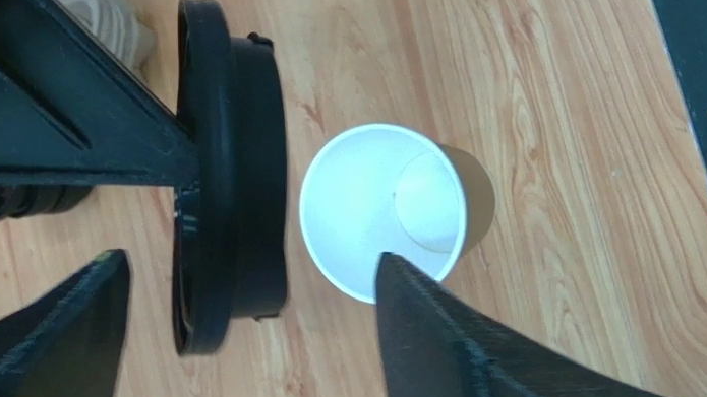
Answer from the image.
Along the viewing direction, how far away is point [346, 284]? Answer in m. Approx. 0.340 m.
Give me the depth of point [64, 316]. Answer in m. Approx. 0.098 m.
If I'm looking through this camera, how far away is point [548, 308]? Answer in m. Approx. 0.386 m.
